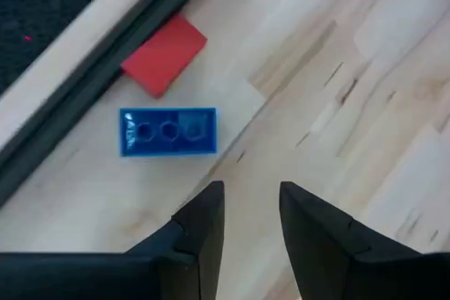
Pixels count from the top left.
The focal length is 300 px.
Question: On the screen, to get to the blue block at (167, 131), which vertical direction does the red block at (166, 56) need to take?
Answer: down

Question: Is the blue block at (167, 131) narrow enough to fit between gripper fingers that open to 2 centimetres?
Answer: nope

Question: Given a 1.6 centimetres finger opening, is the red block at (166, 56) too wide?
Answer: yep

